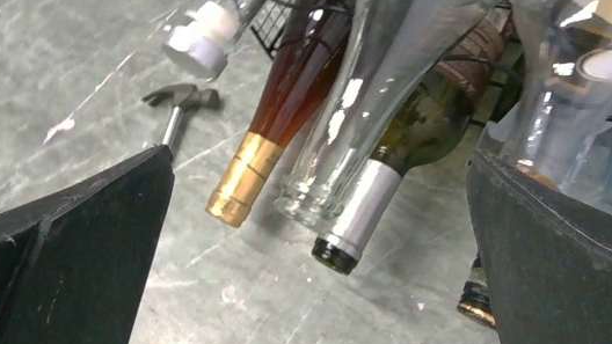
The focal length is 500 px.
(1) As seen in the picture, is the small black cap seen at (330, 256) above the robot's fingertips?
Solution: no
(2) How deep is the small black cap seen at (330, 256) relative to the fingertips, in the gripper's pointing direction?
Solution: 4 cm
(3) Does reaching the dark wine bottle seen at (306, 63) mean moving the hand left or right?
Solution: left
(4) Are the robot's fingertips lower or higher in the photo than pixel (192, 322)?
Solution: higher
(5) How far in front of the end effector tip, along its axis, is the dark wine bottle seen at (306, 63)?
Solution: 17 cm
